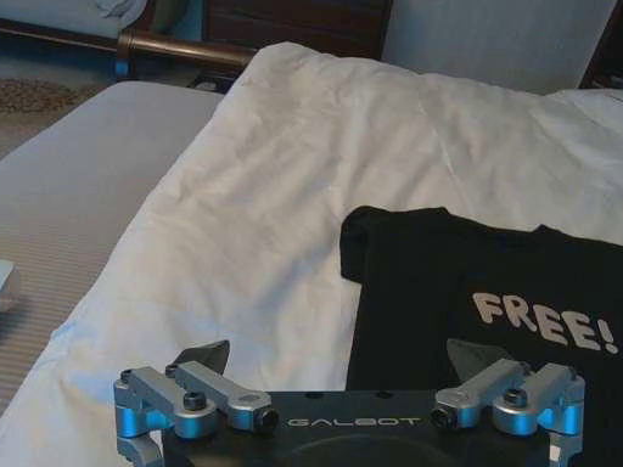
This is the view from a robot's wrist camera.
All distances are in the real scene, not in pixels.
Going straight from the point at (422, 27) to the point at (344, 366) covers 343 cm.
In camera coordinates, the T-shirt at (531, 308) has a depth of 58 cm.
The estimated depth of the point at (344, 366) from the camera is 46 cm.
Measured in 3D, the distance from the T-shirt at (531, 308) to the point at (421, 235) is 16 cm.
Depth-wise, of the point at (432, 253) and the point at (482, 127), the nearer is the point at (432, 253).
